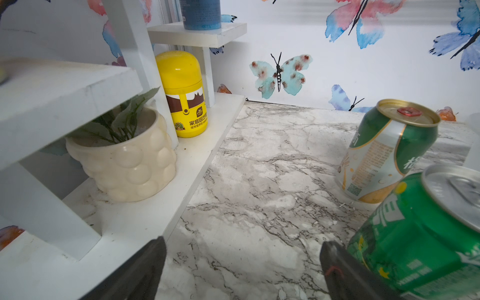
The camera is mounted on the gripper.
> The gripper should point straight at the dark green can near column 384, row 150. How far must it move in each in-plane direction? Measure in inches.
right 6 and up 0
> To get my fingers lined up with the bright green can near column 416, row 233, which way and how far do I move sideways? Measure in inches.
right 4
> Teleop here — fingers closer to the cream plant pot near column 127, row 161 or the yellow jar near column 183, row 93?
cream plant pot
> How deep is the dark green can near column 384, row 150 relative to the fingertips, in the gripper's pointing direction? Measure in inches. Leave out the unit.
4
